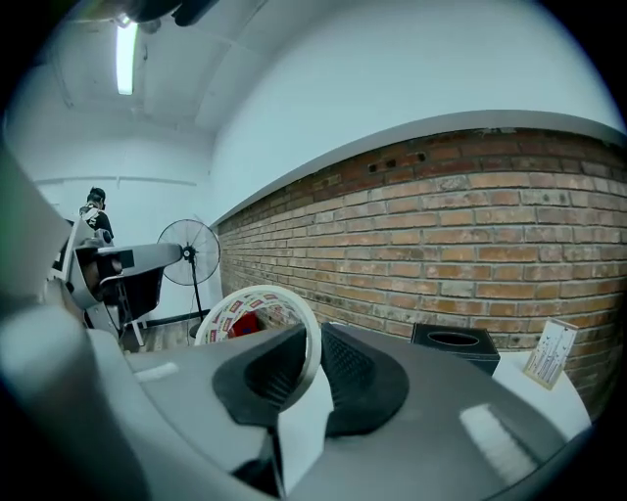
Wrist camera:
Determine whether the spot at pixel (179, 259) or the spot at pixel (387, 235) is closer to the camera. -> the spot at pixel (387, 235)
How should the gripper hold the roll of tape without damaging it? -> Grip it gently by its rim, with just enough force to stop it slipping and not so much that the ring gets squashed.
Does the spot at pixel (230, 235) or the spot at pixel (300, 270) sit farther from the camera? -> the spot at pixel (230, 235)
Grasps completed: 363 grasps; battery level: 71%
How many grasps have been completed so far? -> 363 grasps
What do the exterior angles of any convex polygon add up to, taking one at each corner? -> They always add up to 360 degrees.
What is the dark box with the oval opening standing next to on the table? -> It is next to a small card or sign that is propped up at an angle.
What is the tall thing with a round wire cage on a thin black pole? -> A standing fan
